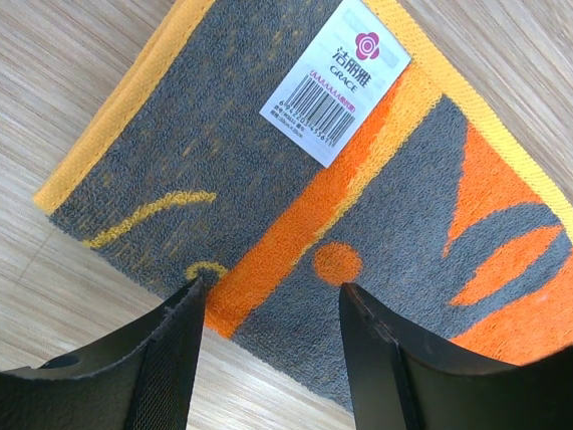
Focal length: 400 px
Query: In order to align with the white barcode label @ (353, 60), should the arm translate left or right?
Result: right
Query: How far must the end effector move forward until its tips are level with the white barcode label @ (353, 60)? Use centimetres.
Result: 5.5
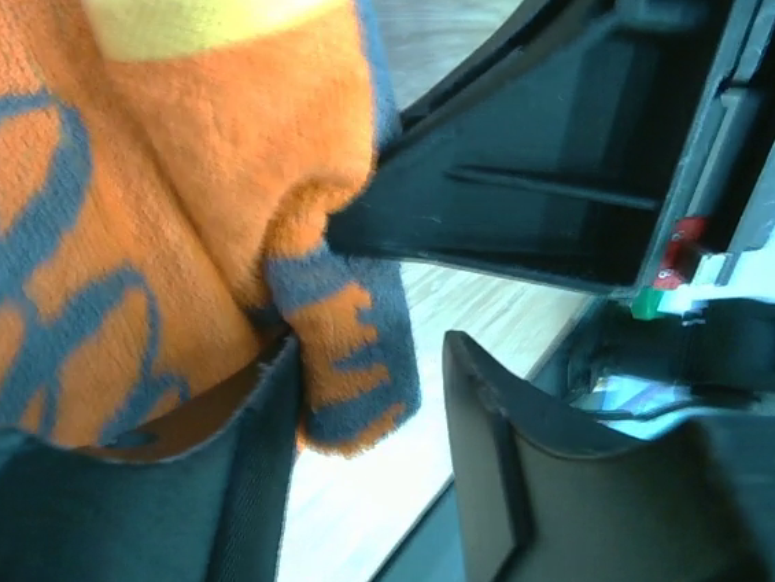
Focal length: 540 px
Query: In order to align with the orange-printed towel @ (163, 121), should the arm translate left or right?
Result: left
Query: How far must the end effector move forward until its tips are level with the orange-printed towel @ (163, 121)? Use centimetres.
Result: 0.7
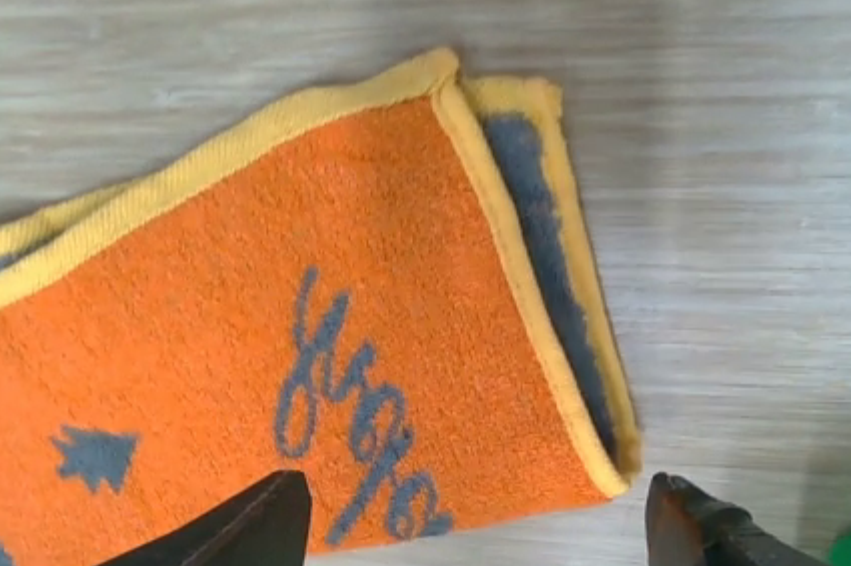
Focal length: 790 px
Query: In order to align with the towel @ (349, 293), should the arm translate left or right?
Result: left
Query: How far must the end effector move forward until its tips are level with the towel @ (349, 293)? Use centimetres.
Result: 7.4
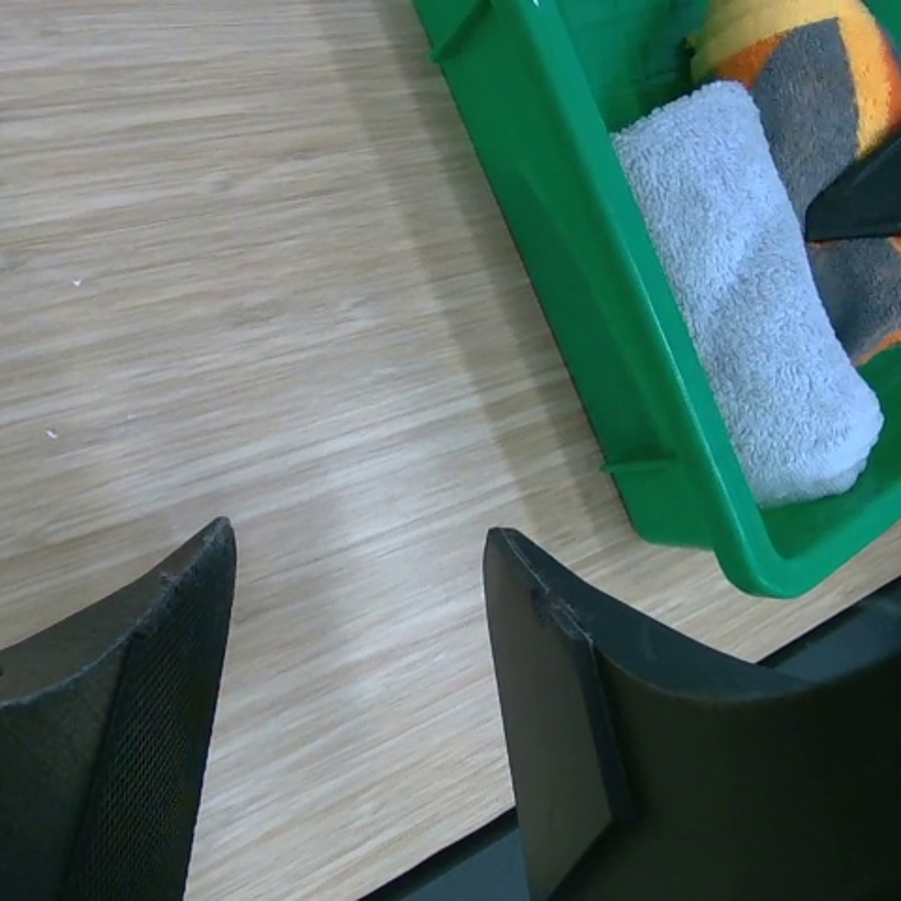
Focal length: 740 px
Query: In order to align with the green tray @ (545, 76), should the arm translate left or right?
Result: right
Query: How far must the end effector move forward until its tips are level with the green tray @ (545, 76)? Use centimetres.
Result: 12.2
